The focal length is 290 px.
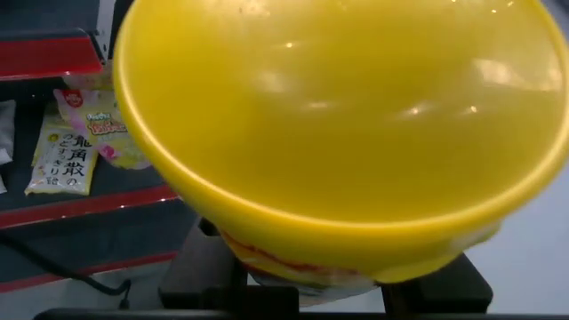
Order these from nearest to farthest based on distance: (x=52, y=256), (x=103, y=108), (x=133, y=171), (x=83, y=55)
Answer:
(x=83, y=55), (x=103, y=108), (x=133, y=171), (x=52, y=256)

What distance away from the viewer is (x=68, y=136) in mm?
702

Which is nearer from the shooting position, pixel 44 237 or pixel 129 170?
pixel 129 170

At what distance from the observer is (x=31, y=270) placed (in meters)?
0.945

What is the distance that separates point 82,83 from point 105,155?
0.160 m

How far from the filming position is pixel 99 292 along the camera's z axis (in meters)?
1.019

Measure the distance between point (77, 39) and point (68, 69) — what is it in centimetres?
4.1

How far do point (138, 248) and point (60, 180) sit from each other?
0.431 meters

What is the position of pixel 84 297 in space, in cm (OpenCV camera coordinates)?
(-68.6, 47.7, 100.7)

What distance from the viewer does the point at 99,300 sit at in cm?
100.9

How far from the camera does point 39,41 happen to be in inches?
12.62

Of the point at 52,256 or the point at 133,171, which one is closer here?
the point at 133,171

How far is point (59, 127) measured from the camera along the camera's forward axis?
2.325 feet

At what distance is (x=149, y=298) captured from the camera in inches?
40.93

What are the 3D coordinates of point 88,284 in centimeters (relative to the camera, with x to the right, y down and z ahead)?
(-68.1, 43.8, 102.2)

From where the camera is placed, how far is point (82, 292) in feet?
3.320

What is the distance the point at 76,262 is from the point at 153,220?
26.7 cm

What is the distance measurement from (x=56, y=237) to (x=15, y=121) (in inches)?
17.80

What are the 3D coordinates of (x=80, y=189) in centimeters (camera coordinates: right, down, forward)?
(-45.6, 6.7, 65.7)

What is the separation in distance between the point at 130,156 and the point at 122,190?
8.6 cm

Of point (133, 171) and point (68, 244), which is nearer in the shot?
point (133, 171)

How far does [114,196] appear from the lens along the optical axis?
0.679 meters

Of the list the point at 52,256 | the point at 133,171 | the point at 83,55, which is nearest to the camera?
the point at 83,55
